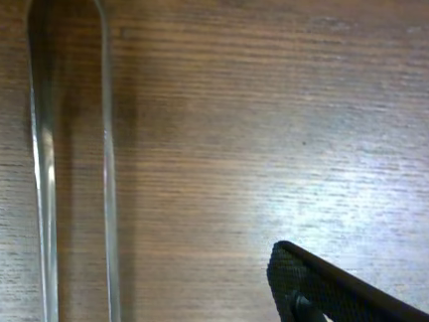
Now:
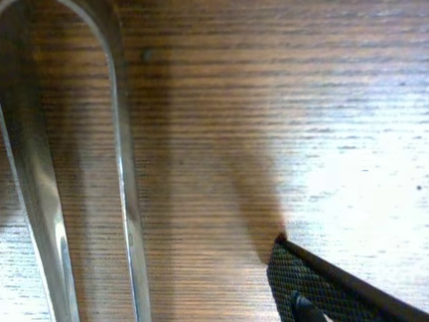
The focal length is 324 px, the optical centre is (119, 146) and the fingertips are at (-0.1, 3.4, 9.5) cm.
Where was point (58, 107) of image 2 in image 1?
[60, 67]
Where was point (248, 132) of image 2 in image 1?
[191, 94]
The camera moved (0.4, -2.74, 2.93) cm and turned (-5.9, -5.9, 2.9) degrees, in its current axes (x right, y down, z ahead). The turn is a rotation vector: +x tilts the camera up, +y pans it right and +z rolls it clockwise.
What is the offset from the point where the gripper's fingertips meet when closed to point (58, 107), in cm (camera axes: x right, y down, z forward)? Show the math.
Match in image 1: (60, 67)
Lens distortion: small
With the camera's turn undone = (60, 67) rotated by (5.9, 5.9, -2.9) degrees = (88, 34)
Shift in y = 34 - 107 = -73 px
Pixels from centre = 34 - 146 = -112 px
Depth = (focal length × move down - pixels from centre × move ahead) / shift = (324 × (-2.74) - (-112) × 2.93) / (-73) = (-887.76 - (-328.16)) / (-73) = -559.6 / (-73) = 7.7 cm
Right of the camera = (x - centre x) × depth / focal length = (58 - 119) × 7.7 / 324 = -1.4 cm
Down from the camera = (y - centre y) × depth / focal length = (107 - 146) × 7.7 / 324 = -0.9 cm
Offset = (right, down, depth) - fingertips = (-1.4, -0.9, 7.7) - (-0.1, 3.4, 9.5) = (-1.3, -4.3, -1.8) cm
Would closing now pinch that exact spot? no
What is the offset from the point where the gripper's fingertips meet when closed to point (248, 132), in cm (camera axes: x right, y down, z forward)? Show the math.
Match in image 1: (191, 94)
Lens distortion: small
With the camera's turn undone = (191, 94) rotated by (5.9, 5.9, -2.9) degrees = (225, 52)
Shift in y = 52 - 132 = -80 px
Pixels from centre = 52 - 146 = -94 px
Depth = (focal length × move down - pixels from centre × move ahead) / shift = (324 × (-2.74) - (-94) × 2.93) / (-80) = (-887.76 - (-275.42)) / (-80) = -612.34 / (-80) = 7.7 cm
Right of the camera = (x - centre x) × depth / focal length = (248 - 119) × 7.7 / 324 = 3.1 cm
Down from the camera = (y - centre y) × depth / focal length = (132 - 146) × 7.7 / 324 = -0.3 cm
Offset = (right, down, depth) - fingertips = (3.1, -0.3, 7.7) - (-0.1, 3.4, 9.5) = (3.2, -3.7, -1.8) cm
Would closing now pinch that exact spot? no
